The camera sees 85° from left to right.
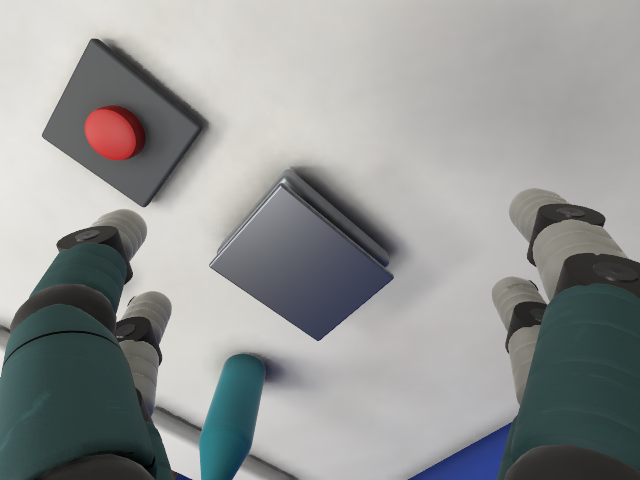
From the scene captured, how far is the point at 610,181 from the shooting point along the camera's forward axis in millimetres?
389

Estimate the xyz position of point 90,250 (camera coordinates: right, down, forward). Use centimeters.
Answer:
(-6.2, 0.3, 9.5)

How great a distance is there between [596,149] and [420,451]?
0.544 metres

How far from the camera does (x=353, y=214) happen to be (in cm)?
41.1

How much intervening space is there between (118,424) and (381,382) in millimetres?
542

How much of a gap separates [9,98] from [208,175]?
20.9 cm

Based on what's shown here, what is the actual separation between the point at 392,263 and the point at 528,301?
1.046 ft

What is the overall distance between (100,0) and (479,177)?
16.24 inches

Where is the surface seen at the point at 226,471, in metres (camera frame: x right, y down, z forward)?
(-0.103, 0.255, 0.384)

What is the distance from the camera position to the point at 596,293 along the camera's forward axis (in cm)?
6.5

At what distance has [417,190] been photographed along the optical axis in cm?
39.7

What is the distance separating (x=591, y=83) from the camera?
0.344m

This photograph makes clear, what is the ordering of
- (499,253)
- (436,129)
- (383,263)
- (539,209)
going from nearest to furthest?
(539,209) → (436,129) → (383,263) → (499,253)

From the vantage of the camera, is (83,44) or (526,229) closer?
(526,229)

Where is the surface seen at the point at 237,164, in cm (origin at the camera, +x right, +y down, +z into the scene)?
(-9.1, -8.4, 38.6)

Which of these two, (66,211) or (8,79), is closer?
(8,79)

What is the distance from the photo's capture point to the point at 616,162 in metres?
0.379

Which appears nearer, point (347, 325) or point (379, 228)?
point (379, 228)

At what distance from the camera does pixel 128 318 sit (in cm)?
12.7

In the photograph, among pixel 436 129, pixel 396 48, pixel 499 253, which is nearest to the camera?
pixel 396 48

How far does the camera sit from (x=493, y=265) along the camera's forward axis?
44.1 cm

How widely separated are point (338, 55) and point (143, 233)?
285 millimetres

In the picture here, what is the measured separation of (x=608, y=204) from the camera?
401 mm
